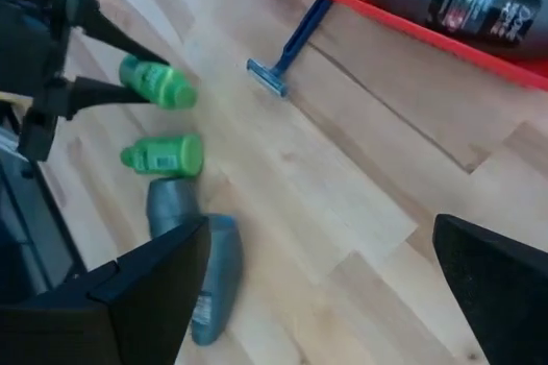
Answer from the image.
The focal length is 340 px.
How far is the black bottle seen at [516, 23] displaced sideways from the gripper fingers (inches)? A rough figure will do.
4 inches to the right
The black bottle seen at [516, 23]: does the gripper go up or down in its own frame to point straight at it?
up
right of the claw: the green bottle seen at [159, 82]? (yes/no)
no
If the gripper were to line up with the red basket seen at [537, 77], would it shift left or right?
right
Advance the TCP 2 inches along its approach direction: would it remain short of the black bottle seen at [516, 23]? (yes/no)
yes
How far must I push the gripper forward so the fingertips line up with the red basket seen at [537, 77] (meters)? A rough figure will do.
0.05 meters
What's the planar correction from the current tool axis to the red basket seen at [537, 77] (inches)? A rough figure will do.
4 inches to the right, 2 inches up
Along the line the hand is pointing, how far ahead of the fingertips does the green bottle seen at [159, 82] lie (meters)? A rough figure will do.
0.20 meters
